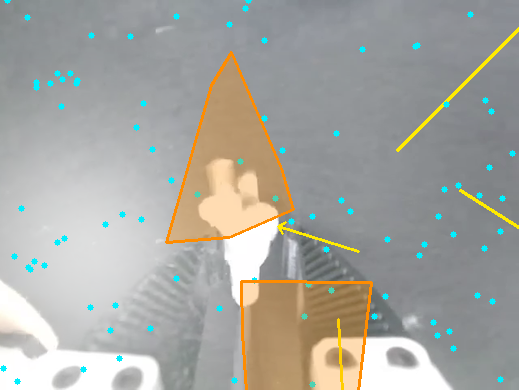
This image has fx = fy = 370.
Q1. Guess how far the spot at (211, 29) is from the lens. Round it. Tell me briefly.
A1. I'd say 0.10 m.

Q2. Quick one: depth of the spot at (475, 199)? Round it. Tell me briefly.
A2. Looks like 0.12 m.

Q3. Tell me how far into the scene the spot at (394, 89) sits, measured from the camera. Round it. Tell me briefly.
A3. Maybe 0.10 m.

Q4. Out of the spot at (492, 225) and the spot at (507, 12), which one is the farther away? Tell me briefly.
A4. The spot at (492, 225) is the farther one.

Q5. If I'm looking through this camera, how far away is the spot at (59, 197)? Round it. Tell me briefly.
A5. 0.12 m.

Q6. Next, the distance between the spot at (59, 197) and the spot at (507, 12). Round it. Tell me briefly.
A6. Around 0.14 m.

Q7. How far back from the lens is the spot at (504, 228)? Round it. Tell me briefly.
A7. It's roughly 0.12 m from the lens.

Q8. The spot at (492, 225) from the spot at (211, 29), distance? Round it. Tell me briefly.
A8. 0.11 m

